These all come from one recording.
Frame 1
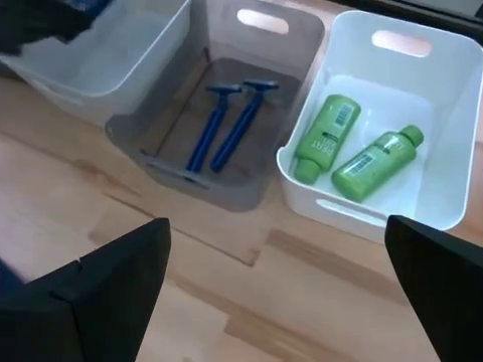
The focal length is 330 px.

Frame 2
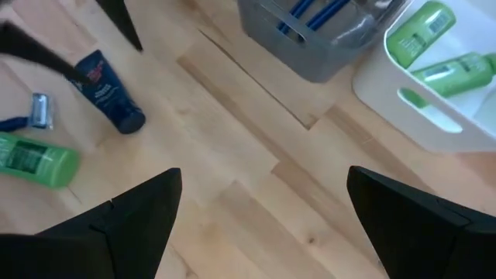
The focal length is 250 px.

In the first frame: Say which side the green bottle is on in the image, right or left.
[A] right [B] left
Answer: A
